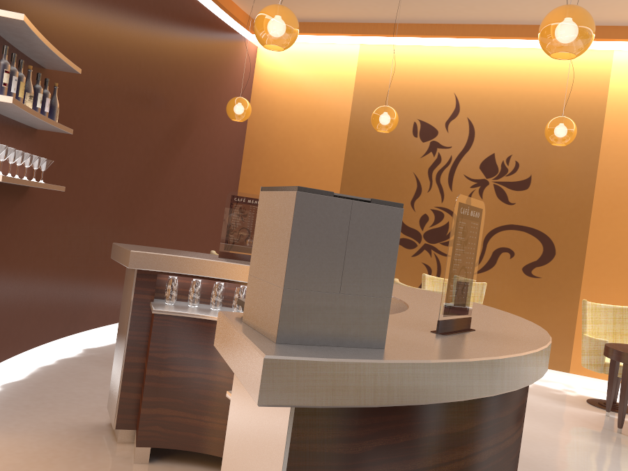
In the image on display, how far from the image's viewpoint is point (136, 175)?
646 centimetres

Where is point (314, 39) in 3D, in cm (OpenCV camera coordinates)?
(1, -264, 829)

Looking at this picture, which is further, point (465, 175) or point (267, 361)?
point (465, 175)

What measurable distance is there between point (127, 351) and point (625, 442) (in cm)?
394

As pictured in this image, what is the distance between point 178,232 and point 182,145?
3.43 feet

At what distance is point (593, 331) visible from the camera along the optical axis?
20.9 ft

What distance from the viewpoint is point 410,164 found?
7.88 meters

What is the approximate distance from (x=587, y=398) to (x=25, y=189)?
221 inches

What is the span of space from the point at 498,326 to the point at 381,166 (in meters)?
5.98

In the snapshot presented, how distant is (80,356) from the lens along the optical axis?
17.5 feet

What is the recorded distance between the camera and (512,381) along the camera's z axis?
5.27ft

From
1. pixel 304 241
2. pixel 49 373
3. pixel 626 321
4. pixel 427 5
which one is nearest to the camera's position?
pixel 304 241

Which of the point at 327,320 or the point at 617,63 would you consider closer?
the point at 327,320

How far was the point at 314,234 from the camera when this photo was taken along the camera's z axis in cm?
134

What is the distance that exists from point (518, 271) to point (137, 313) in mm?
5174

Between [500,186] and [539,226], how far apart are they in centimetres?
67

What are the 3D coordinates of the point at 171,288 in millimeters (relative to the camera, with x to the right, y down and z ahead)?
(-795, 296, 3459)

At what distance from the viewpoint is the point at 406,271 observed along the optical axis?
25.7ft

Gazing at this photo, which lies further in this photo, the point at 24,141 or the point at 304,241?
the point at 24,141

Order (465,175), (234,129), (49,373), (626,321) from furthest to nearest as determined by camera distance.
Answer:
(234,129) > (465,175) > (626,321) > (49,373)

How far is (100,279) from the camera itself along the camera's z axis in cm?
603

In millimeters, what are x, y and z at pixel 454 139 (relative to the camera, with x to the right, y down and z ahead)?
(1762, -1208, 7693)

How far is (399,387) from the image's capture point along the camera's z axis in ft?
4.34
